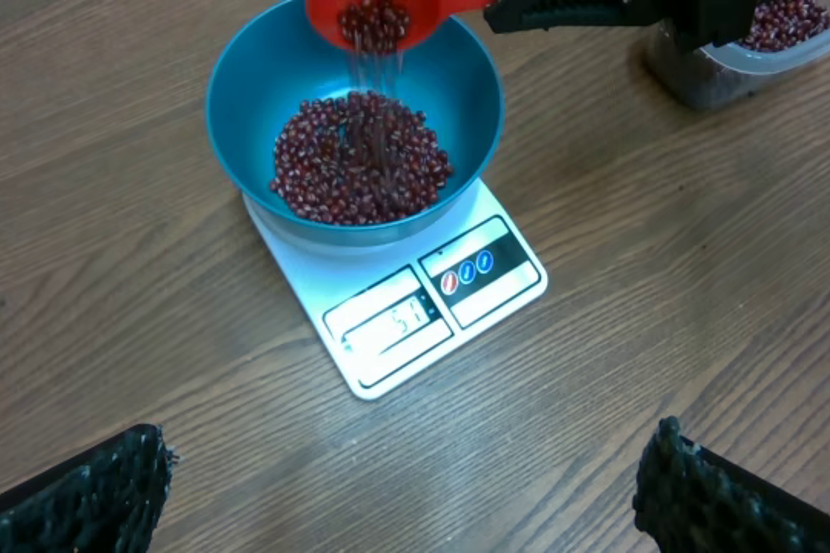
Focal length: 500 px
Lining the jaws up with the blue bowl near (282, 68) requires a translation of 9 cm left and 5 cm up.
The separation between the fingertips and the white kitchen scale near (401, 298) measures 23 cm.
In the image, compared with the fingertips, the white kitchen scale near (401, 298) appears higher.
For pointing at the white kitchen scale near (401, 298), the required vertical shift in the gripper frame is down.
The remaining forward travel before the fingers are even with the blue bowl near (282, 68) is 28 cm.
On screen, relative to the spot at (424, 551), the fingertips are higher.
